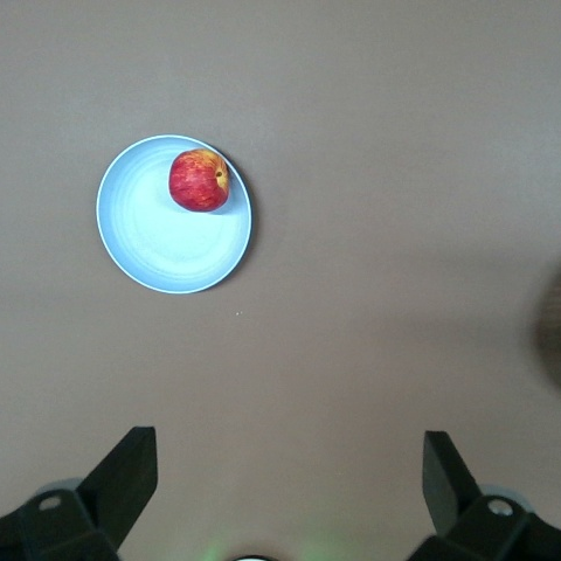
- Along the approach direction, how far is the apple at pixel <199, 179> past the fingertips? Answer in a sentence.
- The apple at pixel <199, 179> lies ahead of the gripper tips, along the gripper axis, by 361 millimeters.
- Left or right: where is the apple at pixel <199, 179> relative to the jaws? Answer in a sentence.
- To grasp the apple at pixel <199, 179>, the jaws have to slide left.
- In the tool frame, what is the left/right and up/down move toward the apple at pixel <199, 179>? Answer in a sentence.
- Aligning the claw with the apple at pixel <199, 179> in the gripper's own frame takes 126 millimeters left and 151 millimeters up.
